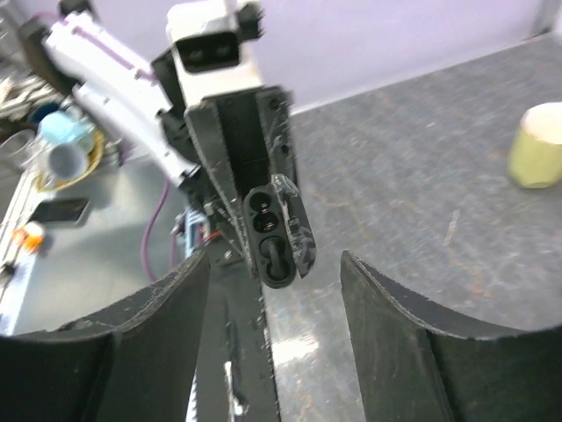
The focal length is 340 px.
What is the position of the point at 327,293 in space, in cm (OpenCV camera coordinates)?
(7.4, 12.3, 52.0)

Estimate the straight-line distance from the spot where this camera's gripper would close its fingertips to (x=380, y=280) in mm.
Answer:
53

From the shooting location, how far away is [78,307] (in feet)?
2.007

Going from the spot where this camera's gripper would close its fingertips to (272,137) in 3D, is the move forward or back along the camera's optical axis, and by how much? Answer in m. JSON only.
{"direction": "forward", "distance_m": 0.092}

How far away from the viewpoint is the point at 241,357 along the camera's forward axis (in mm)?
493

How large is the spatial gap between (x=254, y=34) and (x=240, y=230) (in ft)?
0.440

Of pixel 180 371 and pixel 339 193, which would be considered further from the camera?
pixel 339 193

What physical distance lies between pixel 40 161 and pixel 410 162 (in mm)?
776

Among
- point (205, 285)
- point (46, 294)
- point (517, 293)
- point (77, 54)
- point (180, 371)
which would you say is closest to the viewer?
point (180, 371)

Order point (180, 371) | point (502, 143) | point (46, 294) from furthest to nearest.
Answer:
point (46, 294), point (502, 143), point (180, 371)

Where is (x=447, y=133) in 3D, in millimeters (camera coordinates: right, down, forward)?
(315, -147, 639)

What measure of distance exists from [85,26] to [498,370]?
1.664ft

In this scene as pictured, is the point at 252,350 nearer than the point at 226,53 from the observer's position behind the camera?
No

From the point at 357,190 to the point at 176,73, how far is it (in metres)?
0.399

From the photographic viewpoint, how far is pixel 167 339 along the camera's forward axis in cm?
9.3

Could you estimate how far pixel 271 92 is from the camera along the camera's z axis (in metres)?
0.238

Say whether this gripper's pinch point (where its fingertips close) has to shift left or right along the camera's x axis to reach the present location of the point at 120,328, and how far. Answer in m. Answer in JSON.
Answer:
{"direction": "left", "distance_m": 0.031}

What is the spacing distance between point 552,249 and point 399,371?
53.2 cm

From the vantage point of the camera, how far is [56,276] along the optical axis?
0.665m

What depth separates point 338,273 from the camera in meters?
0.534

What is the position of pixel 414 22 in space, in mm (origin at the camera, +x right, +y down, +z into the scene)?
(287, -403, 724)

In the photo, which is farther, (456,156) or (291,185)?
(456,156)

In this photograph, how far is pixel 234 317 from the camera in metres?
0.530

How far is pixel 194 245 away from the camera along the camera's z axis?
2.071 ft

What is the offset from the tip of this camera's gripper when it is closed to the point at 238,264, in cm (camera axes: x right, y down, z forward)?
(-6.7, 6.8, 43.3)

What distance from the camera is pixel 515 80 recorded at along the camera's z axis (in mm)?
674

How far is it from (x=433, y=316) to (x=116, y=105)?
50.1 cm
